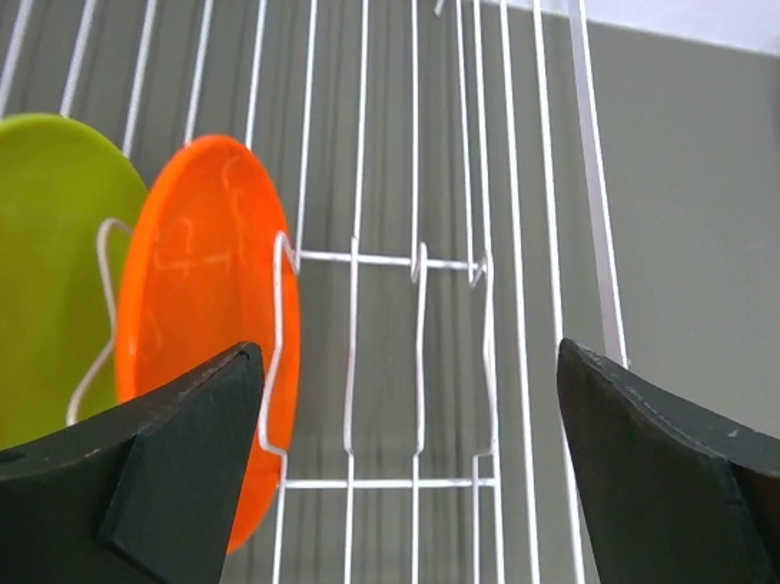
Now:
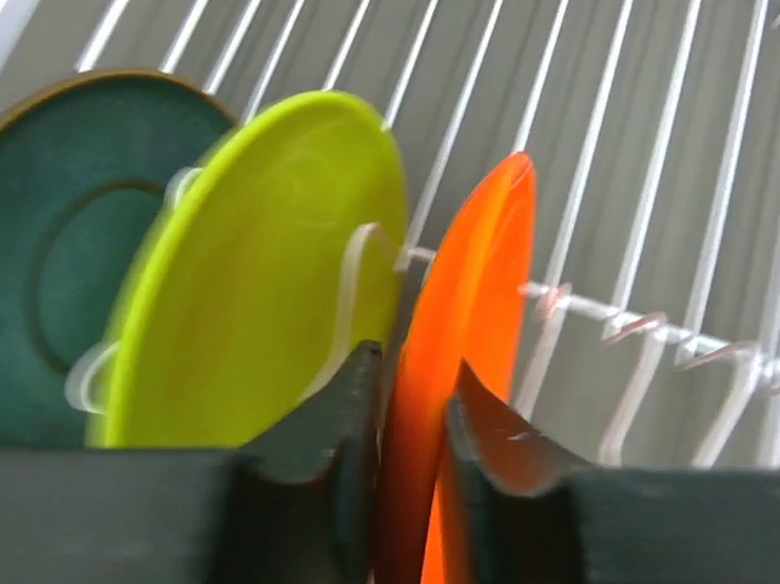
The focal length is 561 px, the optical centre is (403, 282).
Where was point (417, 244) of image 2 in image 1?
hidden
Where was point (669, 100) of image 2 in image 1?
[368, 88]
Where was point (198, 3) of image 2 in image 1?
out of view
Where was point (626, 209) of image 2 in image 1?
[354, 178]
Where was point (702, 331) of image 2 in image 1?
[432, 258]
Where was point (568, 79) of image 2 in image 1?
[285, 84]
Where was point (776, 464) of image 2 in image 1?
on the gripper
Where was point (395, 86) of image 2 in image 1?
[134, 113]
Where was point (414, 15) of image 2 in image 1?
[137, 49]
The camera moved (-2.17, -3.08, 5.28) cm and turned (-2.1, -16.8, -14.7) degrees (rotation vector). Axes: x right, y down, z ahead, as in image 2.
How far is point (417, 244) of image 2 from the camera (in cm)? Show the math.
In image 1: hidden, so can't triangulate
Estimated depth ≈ 25.5 cm
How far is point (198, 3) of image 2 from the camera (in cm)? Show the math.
In image 1: out of view, so can't triangulate
Estimated depth ≈ 28.2 cm
